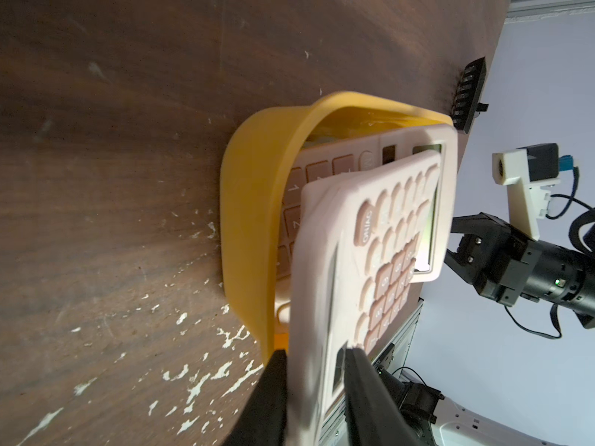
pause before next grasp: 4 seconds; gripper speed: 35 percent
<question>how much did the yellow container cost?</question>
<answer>i can't tell what it cost from a photo.</answer>
<question>Depth to the yellow storage box at pixel (251,192), please. Tell me briefly.</question>
<answer>0.114 meters.</answer>
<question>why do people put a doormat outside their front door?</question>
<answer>so people can wipe dirt off their shoes before coming in.</answer>
<question>Checking: how far is the pink calculator at pixel (378,251) from my camera right now? Answer in a sentence.</question>
<answer>That's 0.098 meters.</answer>
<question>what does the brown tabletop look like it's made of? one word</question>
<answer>wood</answer>
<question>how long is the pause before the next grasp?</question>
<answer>the pause is 4 seconds.</answer>
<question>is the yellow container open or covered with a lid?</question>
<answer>it's open, with no lid on it.</answer>
<question>What's the camera-distance offset of point (446,324) beyond point (45,331)? Tell me briefly.</question>
<answer>Around 0.578 meters deeper.</answer>
